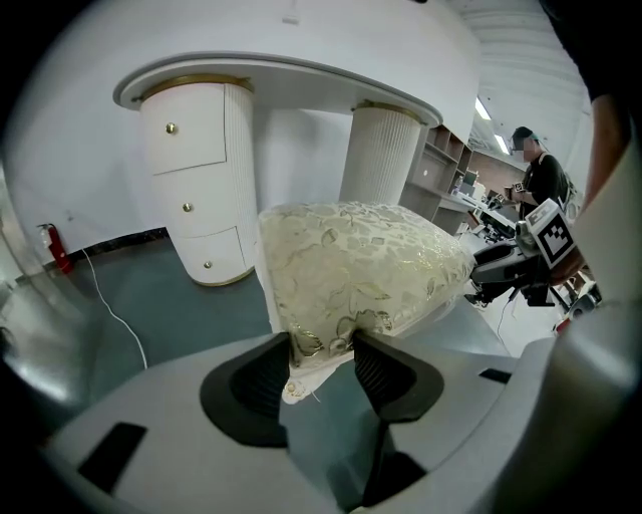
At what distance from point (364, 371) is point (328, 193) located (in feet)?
3.707

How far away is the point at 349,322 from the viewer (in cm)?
9.3

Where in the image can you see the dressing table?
(300,75)

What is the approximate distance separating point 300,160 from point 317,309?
1.004m

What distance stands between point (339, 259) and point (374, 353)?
70 millimetres

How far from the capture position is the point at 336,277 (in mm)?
108

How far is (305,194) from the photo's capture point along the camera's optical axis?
1016mm

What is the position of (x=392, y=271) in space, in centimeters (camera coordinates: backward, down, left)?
(-11.4, 1.1, -5.8)

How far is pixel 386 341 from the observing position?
0.236 feet

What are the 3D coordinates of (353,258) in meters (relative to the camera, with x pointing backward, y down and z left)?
(-0.118, 0.000, -0.026)

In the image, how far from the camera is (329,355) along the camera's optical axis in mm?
85

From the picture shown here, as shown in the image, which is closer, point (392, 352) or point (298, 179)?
point (392, 352)

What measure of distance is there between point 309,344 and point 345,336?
2.3 centimetres

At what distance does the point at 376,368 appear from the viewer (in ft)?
0.221

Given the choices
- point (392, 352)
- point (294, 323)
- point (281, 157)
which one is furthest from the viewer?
point (281, 157)

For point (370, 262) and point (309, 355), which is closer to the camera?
point (309, 355)

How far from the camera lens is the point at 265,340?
0.247 ft

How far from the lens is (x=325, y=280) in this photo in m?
0.107
